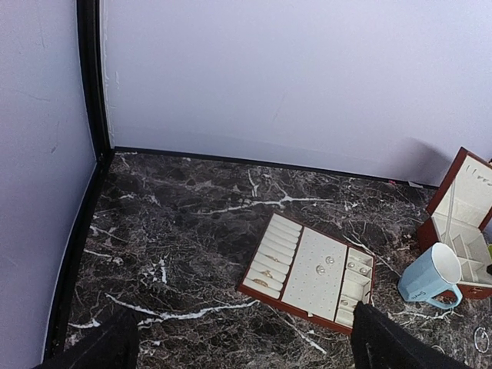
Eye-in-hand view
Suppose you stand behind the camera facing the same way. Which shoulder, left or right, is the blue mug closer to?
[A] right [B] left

A

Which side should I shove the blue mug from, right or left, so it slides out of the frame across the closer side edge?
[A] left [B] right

A

